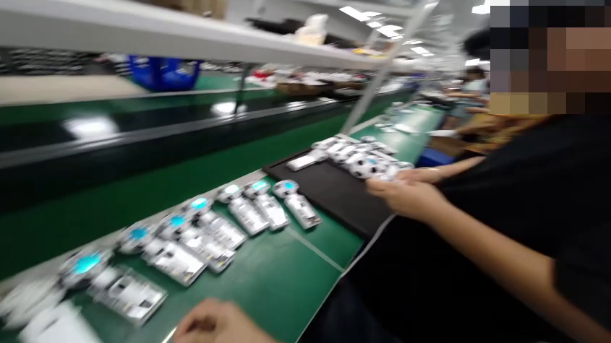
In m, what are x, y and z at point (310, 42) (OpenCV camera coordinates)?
(0.022, -0.587, 0.682)

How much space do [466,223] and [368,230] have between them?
1.059ft

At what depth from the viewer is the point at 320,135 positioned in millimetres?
1562

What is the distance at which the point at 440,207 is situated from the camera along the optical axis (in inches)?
16.18

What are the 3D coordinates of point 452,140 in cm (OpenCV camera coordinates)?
(125.9, -37.9, 212.5)

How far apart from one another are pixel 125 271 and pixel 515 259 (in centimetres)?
54.6

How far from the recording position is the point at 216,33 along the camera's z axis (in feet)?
1.033

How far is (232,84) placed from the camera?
4.252 feet

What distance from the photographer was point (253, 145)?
108.2 centimetres

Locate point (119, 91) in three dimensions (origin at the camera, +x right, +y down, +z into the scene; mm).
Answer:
(-861, -483, 859)

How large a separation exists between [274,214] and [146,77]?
43.26 inches

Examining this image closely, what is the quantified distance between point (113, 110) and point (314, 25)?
105.6 cm

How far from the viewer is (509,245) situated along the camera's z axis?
338 mm

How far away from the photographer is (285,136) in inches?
52.13

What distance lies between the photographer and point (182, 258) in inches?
16.85

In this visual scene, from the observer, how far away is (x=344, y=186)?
2.600ft
